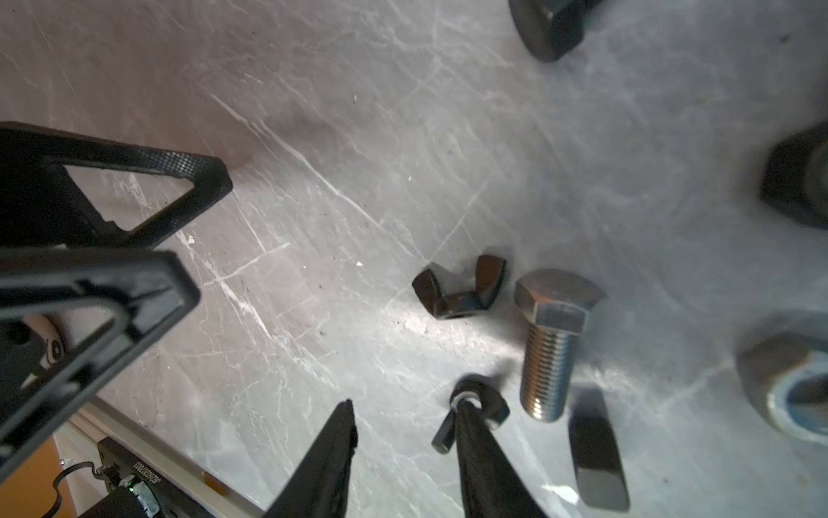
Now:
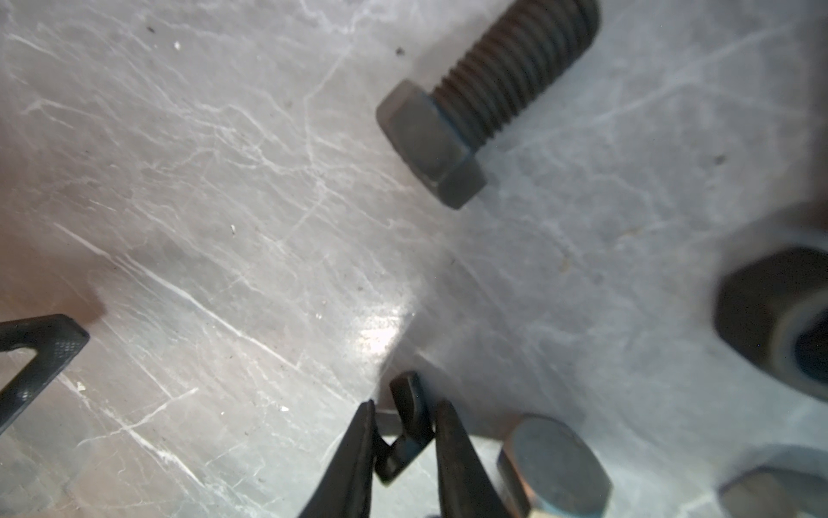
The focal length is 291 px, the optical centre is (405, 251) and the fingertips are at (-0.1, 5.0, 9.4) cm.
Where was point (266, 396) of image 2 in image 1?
[346, 251]
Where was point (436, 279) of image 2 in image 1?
[517, 144]
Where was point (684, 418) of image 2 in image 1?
[717, 281]
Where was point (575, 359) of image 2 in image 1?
[626, 221]
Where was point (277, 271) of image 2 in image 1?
[383, 136]
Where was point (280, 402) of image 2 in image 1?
[357, 257]
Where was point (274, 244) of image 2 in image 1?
[386, 113]
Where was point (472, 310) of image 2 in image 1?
[543, 174]
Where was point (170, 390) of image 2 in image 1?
[265, 244]
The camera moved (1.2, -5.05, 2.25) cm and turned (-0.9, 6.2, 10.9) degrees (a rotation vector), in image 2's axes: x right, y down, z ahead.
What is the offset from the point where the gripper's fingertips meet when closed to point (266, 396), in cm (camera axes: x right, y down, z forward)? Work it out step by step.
In image 1: (346, 251)
Lens distortion: small
Without the rotation = (346, 251) rotated by (0.9, -6.2, -10.9) degrees = (313, 261)
Disparity in y = 261 - 396 = -135 px
Pixels from centre = 261 - 251 = 10 px
Depth = (focal length * move down - pixels from centre * move ahead) / disparity = (291 * (-5.05) - 10 * 2.25) / (-135) = (-1469.55 - 22.5) / (-135) = -1492.05 / (-135) = 11.1 cm
Right of the camera: about -5.3 cm
Down from the camera: about 5.1 cm
From the fingertips = (right, down, depth) - fingertips = (-5.3, 5.1, 11.1) - (-0.1, 5.0, 9.4) = (-5.2, 0.1, 1.7) cm
If I closed now, would that point be between the fingertips? no
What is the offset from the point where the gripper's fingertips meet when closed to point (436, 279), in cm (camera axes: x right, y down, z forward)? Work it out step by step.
In image 1: (517, 144)
Lens distortion: small
Without the rotation = (517, 144) rotated by (0.9, -6.2, -10.9) degrees = (461, 126)
Disparity in y = 126 - 279 = -153 px
Pixels from centre = 126 - 251 = -125 px
Depth = (focal length * move down - pixels from centre * move ahead) / disparity = (291 * (-5.05) - (-125) * 2.25) / (-153) = (-1469.55 - (-281.25)) / (-153) = -1188.3 / (-153) = 7.8 cm
Right of the camera = (x - centre x) * depth / focal length = (436 - 405) * 7.8 / 291 = 0.8 cm
Down from the camera = (y - centre y) * depth / focal length = (279 - 251) * 7.8 / 291 = 0.8 cm
From the fingertips = (right, down, depth) - fingertips = (0.8, 0.8, 7.8) - (-0.1, 5.0, 9.4) = (0.9, -4.2, -1.6) cm
If I closed now, would that point be between the fingertips? no
